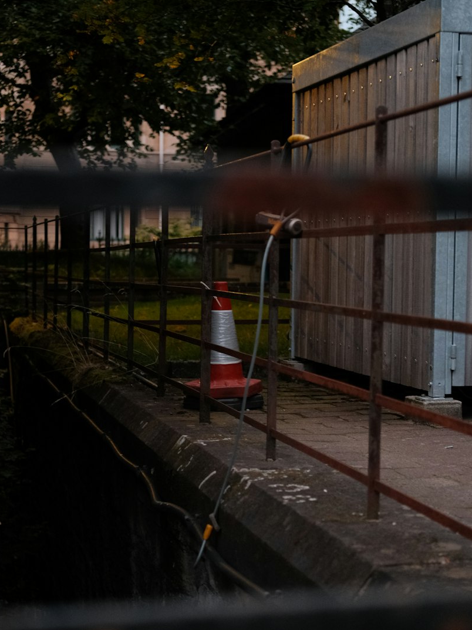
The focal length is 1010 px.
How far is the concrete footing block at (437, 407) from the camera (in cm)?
543.8
